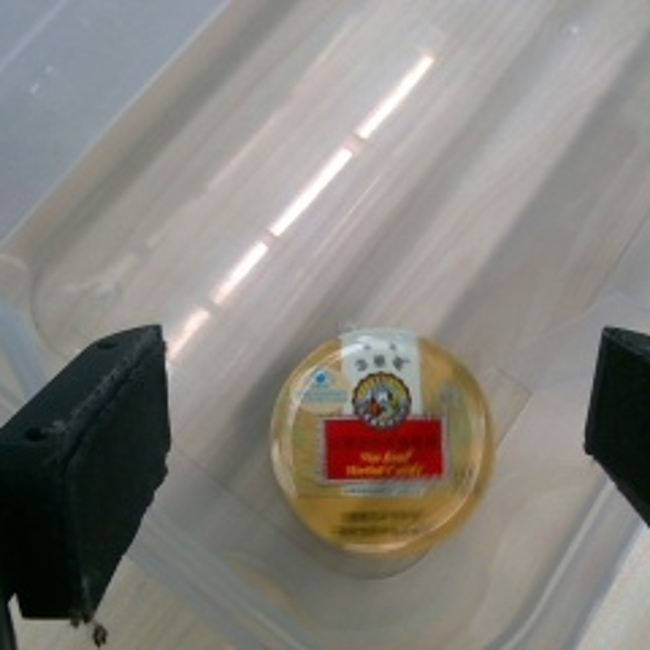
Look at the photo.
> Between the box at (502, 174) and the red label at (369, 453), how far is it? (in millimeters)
126 mm
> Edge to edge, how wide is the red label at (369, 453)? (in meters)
0.015 m
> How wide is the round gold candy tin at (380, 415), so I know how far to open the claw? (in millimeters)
68 mm
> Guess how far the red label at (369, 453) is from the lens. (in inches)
7.1 in
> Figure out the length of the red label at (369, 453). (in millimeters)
36 mm
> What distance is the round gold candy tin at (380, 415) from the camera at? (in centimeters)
18.3 cm
